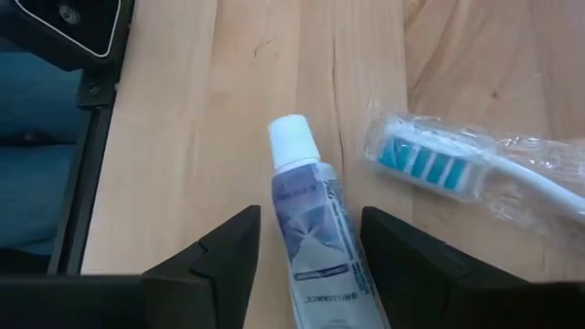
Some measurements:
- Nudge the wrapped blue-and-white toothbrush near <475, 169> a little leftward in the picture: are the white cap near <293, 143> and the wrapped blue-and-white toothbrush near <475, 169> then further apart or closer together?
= closer together
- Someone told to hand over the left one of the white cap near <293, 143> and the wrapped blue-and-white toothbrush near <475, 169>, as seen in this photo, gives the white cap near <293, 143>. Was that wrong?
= no
